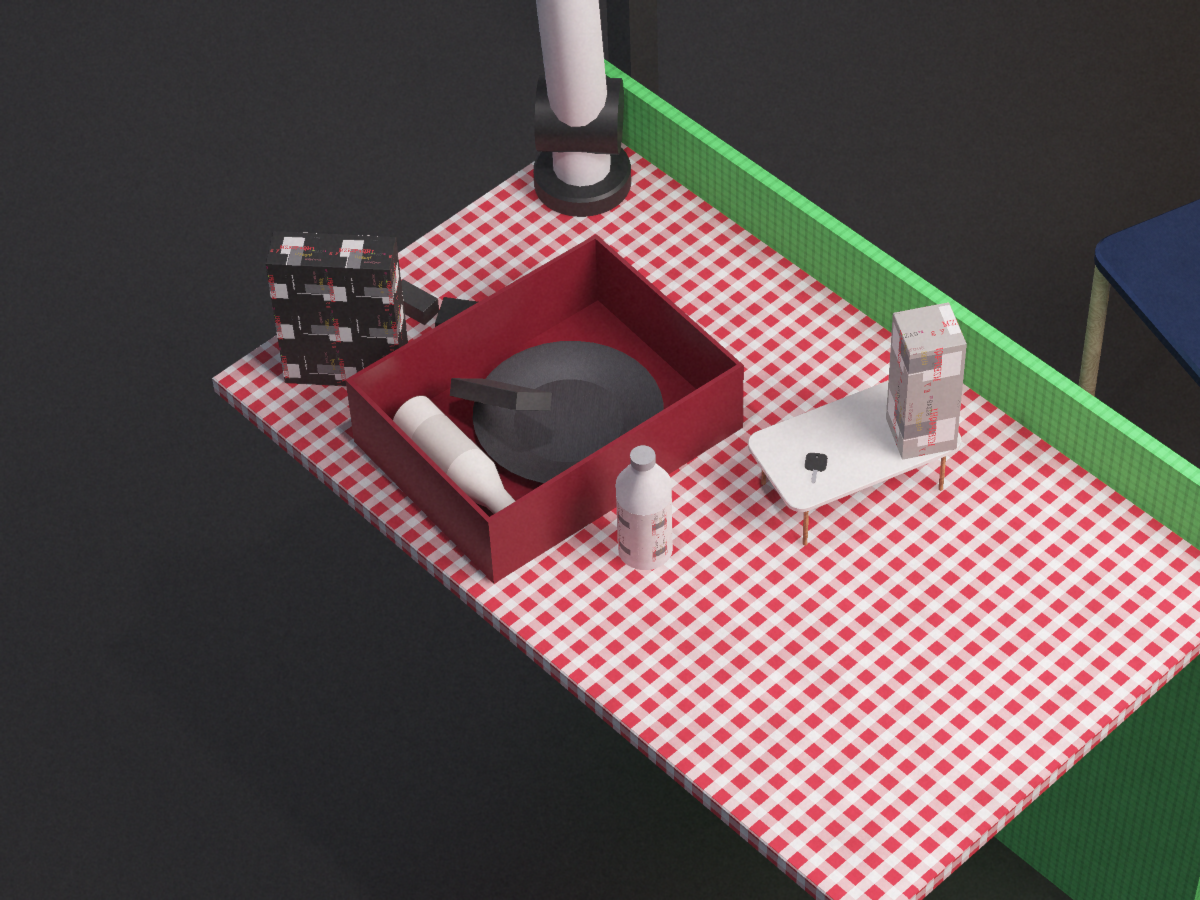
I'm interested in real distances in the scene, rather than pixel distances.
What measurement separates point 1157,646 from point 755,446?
1.789 ft

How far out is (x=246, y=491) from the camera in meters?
4.989

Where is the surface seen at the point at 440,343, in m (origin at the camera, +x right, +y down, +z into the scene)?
(-0.204, -0.136, 3.828)

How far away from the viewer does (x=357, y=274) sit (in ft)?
12.286

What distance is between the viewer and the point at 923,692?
140.36 inches

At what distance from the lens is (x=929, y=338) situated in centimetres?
355.4

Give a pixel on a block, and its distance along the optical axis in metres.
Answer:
(419, 303), 3.967 metres

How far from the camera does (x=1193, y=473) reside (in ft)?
11.911

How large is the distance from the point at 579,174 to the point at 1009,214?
1.495 meters

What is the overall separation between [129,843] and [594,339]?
3.887 ft

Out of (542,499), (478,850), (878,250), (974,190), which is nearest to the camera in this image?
(542,499)

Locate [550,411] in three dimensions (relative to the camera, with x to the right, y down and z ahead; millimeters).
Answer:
(-64, -50, 3862)

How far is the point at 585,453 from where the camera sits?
3.814 m

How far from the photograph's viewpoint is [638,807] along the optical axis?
455.9 cm

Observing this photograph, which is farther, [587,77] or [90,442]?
[90,442]

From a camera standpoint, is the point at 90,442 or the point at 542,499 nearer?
the point at 542,499

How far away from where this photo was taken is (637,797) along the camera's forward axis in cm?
457.0

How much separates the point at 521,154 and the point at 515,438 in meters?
1.745
